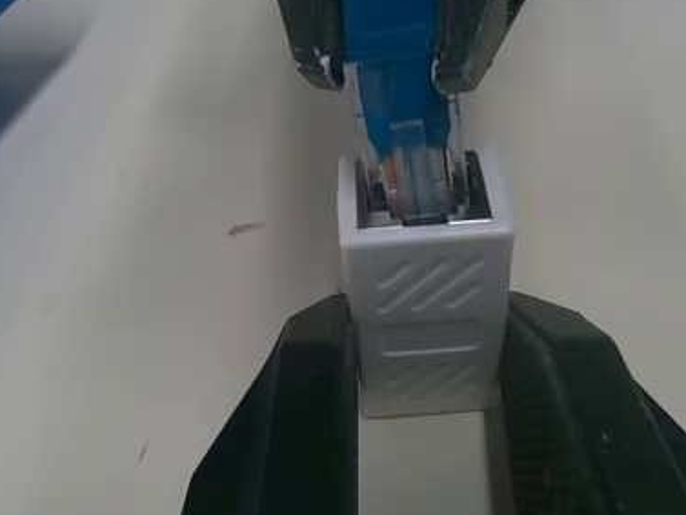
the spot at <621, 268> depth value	113 mm
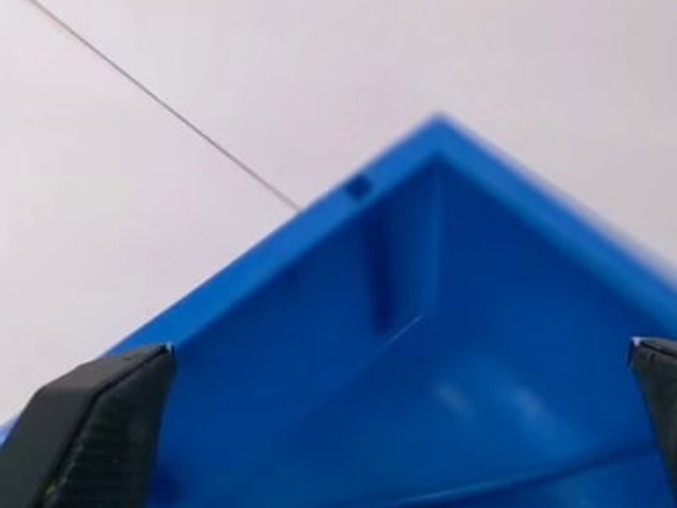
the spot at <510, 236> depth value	187 mm
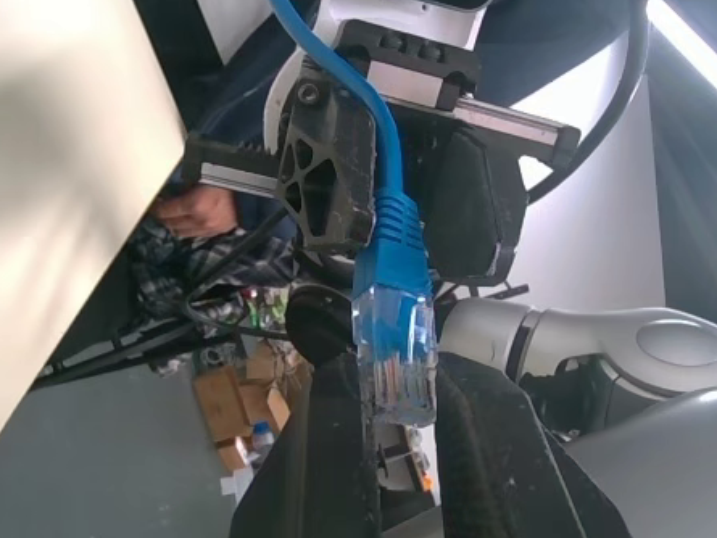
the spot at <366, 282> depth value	106 mm
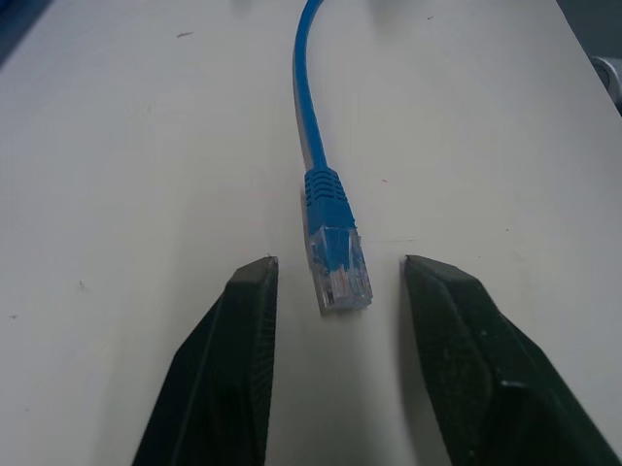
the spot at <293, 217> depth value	112 mm
